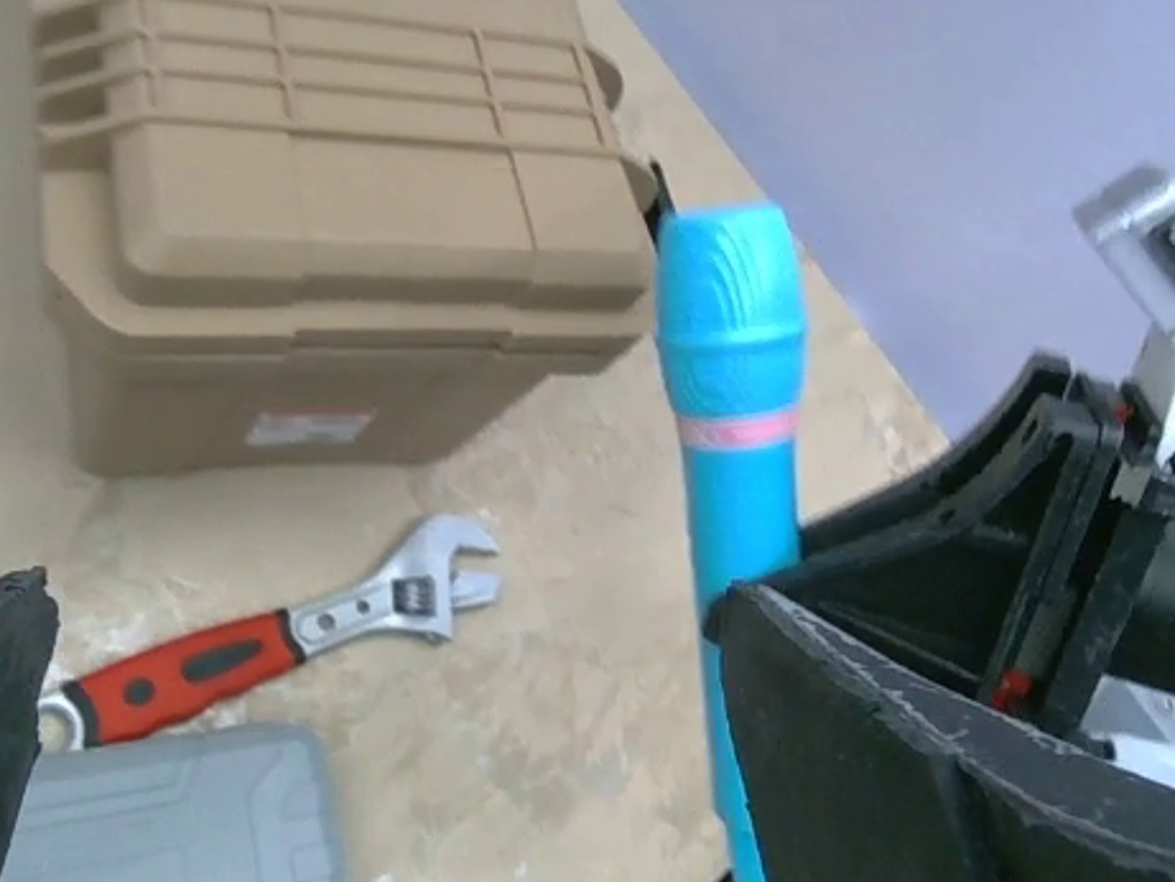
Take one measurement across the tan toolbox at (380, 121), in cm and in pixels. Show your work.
Physical span: about 22.2 cm
Edges: (43, 144), (610, 106)
Span in the image = sqrt((610 - 43)^2 + (144 - 106)^2) = 568 px
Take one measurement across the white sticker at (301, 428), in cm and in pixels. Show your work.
Physical span: about 5.6 cm
Edges: (250, 430), (365, 426)
Span in the image = sqrt((365 - 250)^2 + (430 - 426)^2) = 115 px
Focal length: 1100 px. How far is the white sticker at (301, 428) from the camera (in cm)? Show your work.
Distance = focal length * physical span / span in the image = 1100 * 5.6 / 115 = 53.6 cm
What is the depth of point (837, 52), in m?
0.751
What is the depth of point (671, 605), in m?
0.632
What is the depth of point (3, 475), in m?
0.514
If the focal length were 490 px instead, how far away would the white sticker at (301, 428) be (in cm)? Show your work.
Distance = focal length * physical span / span in the image = 490 * 5.6 / 115 = 23.9 cm
